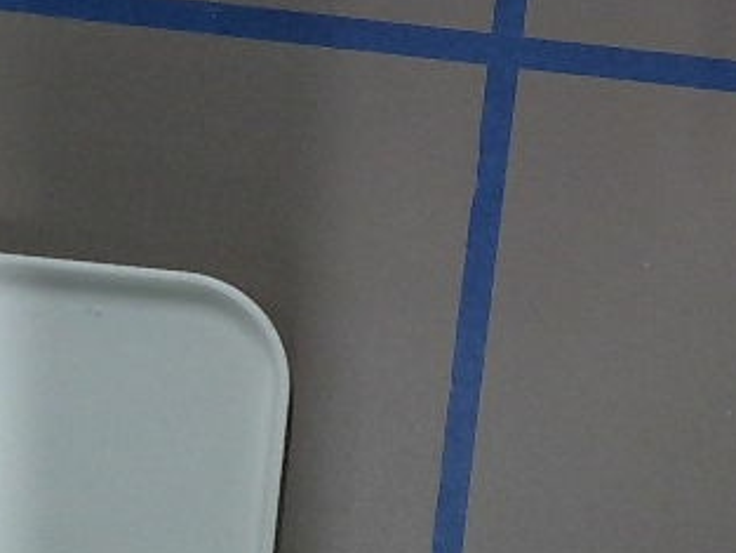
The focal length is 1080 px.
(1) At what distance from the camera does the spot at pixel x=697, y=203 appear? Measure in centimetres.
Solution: about 34.0 cm
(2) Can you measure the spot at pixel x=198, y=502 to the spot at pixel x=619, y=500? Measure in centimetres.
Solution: about 13.7 cm
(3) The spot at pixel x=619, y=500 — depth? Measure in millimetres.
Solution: about 354 mm
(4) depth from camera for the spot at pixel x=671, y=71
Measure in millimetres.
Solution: about 336 mm
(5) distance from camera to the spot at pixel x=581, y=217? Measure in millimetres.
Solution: about 344 mm
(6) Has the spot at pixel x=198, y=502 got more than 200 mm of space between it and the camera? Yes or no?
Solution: yes
